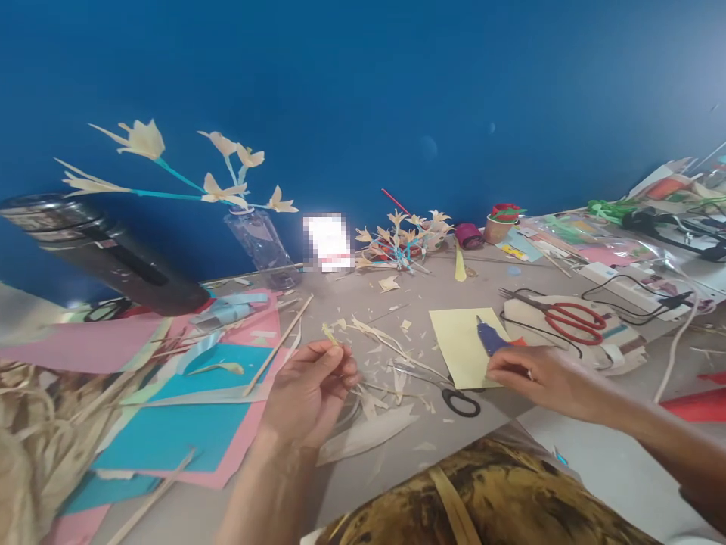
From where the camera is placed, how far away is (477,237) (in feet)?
1.865

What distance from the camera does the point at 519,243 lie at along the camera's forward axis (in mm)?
606

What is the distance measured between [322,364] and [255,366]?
0.598 ft

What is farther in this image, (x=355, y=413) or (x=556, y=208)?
(x=556, y=208)

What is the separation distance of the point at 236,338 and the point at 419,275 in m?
0.370

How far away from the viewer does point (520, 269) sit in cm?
52.2

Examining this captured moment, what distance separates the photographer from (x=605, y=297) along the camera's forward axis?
435 millimetres

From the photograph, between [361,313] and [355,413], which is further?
[361,313]

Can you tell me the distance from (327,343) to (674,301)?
24.70 inches

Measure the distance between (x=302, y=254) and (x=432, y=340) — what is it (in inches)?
12.52

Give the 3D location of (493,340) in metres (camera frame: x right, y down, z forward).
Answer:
(0.219, 0.152, 0.372)

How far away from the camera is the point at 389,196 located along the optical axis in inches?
19.05

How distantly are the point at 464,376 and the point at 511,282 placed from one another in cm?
29.9

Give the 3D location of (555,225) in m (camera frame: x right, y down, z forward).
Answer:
(0.600, -0.193, 0.655)

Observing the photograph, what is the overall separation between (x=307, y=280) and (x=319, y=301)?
0.081 metres

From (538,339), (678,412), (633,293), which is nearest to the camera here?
(538,339)

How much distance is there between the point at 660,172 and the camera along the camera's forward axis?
640mm

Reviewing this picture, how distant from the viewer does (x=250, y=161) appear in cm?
28.4

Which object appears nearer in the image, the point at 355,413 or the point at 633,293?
the point at 355,413

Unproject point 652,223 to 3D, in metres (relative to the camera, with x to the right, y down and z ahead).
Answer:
(0.877, -0.199, 0.593)

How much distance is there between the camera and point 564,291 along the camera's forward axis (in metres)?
0.458

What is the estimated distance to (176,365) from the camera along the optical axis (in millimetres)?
383

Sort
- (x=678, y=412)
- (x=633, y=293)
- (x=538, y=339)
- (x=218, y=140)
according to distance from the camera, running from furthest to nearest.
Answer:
1. (x=678, y=412)
2. (x=633, y=293)
3. (x=538, y=339)
4. (x=218, y=140)
